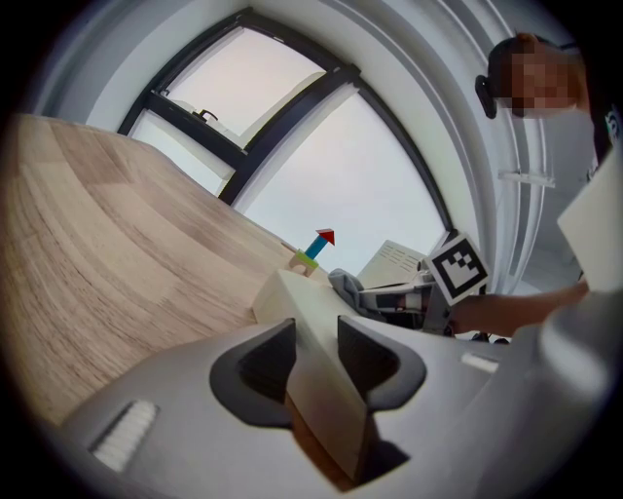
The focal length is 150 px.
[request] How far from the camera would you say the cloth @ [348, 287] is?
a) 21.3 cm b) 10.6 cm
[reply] a
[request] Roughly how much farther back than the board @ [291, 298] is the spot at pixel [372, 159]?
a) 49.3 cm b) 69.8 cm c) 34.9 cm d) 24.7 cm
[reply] b
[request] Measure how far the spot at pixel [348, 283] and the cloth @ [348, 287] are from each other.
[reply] 0.7 cm
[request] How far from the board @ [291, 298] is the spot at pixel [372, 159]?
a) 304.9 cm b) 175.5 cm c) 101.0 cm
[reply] c
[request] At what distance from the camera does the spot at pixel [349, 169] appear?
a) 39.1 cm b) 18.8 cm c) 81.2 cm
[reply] c
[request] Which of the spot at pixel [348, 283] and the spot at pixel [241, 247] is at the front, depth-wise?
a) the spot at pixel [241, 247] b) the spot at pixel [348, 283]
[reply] b
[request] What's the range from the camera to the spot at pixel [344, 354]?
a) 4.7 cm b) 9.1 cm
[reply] b
